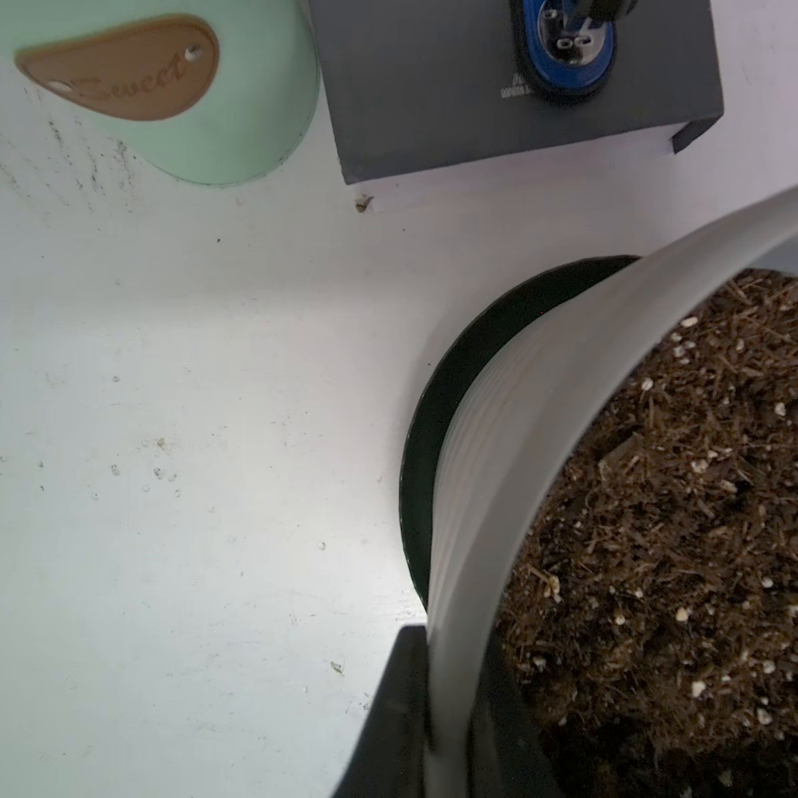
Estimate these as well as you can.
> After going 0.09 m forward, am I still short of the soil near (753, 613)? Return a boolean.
false
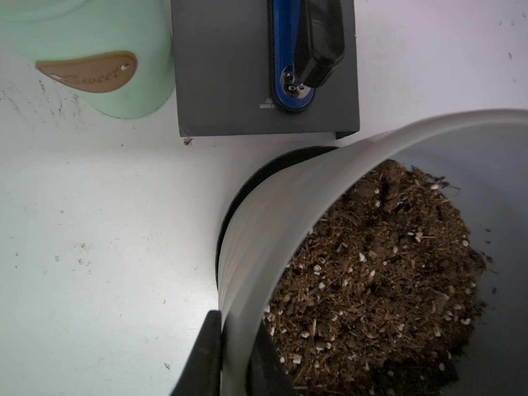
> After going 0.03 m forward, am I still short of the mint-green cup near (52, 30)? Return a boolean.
true
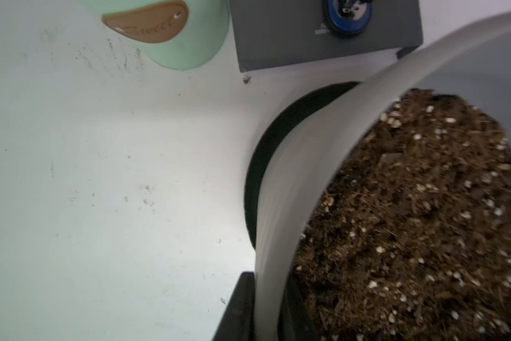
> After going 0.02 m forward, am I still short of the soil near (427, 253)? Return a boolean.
true
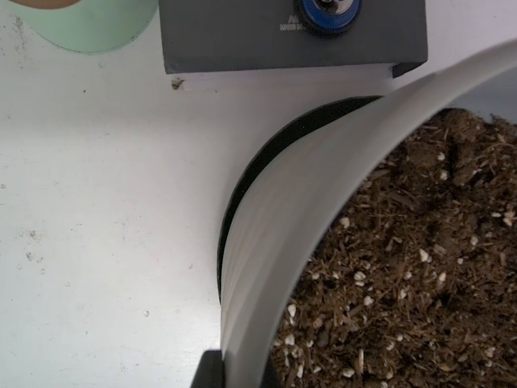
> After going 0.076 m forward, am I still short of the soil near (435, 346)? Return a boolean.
false
